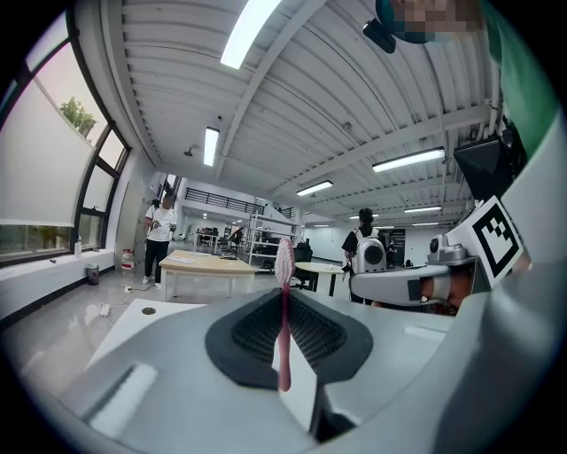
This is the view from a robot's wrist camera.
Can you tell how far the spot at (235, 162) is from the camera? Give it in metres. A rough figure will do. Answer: 3.03
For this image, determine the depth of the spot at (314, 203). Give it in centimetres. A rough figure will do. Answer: 479
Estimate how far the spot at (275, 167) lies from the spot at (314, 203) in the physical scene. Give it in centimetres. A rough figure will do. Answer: 226
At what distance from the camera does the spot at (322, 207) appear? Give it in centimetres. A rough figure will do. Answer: 501
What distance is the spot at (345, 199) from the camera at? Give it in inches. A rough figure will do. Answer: 164
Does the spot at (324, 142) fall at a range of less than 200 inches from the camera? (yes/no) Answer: Yes.
